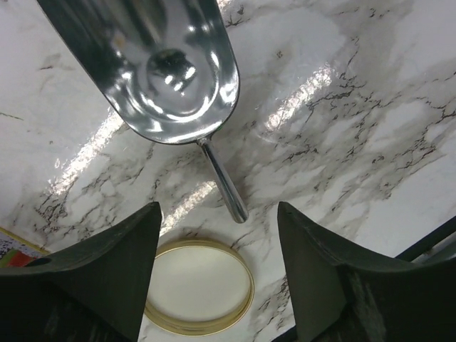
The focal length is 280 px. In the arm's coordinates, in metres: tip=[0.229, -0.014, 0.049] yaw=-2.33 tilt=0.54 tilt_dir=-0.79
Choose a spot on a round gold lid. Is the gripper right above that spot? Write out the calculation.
Round gold lid: pixel (201, 288)
Spot straight below the gripper: (219, 189)
Error right in the image ≈ -0.016 m
Error up in the image ≈ -0.085 m
Image right, in the arm's axes = (cos(yaw), sin(yaw)) = (cos(-2.33), sin(-2.33)) = (-0.688, -0.725)
Image up, in the arm's axes = (-sin(yaw), cos(yaw)) = (0.725, -0.688)
Move = error right · image right + error up · image up = -0.016 · (-0.688, -0.725) + (-0.085) · (0.725, -0.688) = (-0.051, 0.070) m
New position = tip + move = (0.229, -0.014) + (-0.051, 0.070) = (0.178, 0.056) m
Length of the move = √((-0.051)² + 0.070²) = 0.087 m
Lined up (within 0.02 m)? 0.087 ≥ 0.02, so no
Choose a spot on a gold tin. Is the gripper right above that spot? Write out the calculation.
Gold tin: pixel (179, 327)
Spot straight below the gripper: (219, 189)
Error right in the image ≈ -0.034 m
Error up in the image ≈ -0.121 m
Image right, in the arm's axes = (cos(yaw), sin(yaw)) = (cos(-2.33), sin(-2.33)) = (-0.688, -0.725)
Image up, in the arm's axes = (-sin(yaw), cos(yaw)) = (0.725, -0.688)
Move = error right · image right + error up · image up = -0.034 · (-0.688, -0.725) + (-0.121) · (0.725, -0.688) = (-0.064, 0.108) m
New position = tip + move = (0.229, -0.014) + (-0.064, 0.108) = (0.165, 0.094) m
Length of the move = √((-0.064)² + 0.108²) = 0.126 m
Lined up (within 0.02 m)? 0.126 ≥ 0.02, so no
